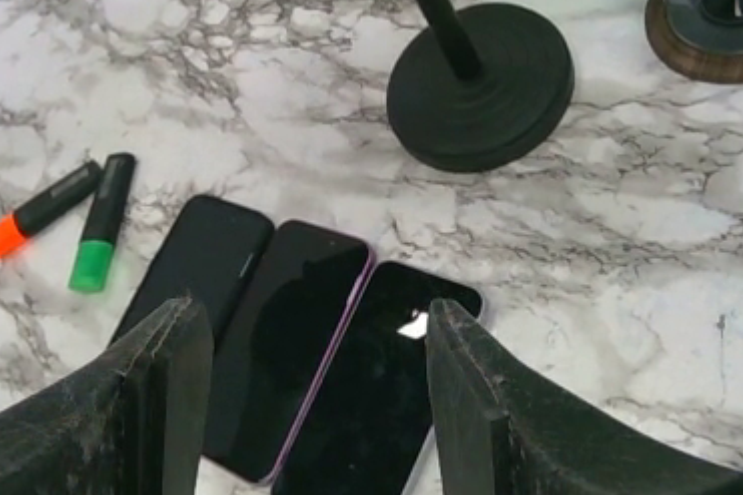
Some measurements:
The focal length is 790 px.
Q: I need to know whether the stand at (479, 91) is narrow enough for fingers that open to 21 centimeters. Is it?
A: Yep
Q: To head to the stand at (479, 91), should the flat phones move down or up in the image?
A: Up
Q: Taking the stand at (479, 91) as reference, does the flat phones lie to the right or left of it in the picture?
A: Left
